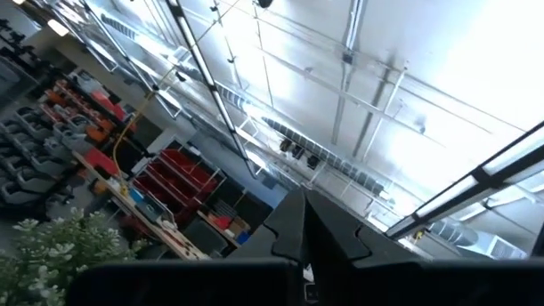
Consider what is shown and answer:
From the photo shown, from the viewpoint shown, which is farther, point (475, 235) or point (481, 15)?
point (475, 235)

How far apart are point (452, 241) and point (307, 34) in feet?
10.533

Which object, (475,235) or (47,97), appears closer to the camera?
(47,97)

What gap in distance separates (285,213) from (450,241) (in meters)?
4.484

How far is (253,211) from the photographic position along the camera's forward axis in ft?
18.035

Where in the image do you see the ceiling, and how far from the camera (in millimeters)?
[303,104], 4273 millimeters

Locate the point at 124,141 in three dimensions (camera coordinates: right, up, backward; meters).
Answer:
(-1.577, 0.119, -3.099)

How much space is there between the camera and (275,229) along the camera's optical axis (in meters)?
0.073

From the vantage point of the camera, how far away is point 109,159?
2761 mm

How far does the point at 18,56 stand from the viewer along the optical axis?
15.226ft

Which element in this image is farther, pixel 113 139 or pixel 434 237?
pixel 434 237

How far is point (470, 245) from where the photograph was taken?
11.663 feet

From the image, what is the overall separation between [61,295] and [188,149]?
555.9 cm

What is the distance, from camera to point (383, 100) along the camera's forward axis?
3.169 meters

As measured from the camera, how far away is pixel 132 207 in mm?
2435

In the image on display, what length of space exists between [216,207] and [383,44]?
3974mm

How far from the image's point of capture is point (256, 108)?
482.8 cm

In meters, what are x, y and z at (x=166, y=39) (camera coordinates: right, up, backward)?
(-1.808, 1.957, -4.999)
